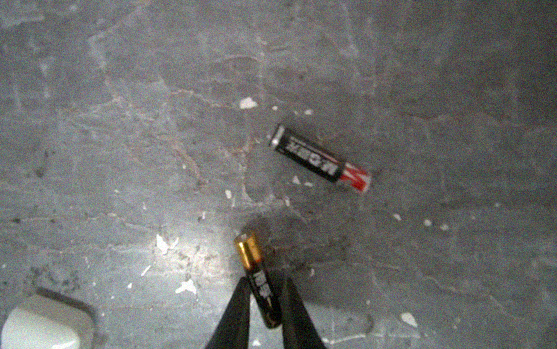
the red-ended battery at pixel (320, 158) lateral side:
right
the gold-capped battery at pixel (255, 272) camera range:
89mm
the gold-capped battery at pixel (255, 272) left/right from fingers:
4mm to the left
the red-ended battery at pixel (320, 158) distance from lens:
76mm
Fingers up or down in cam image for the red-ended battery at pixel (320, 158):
up
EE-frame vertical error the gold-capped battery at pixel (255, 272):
11mm up
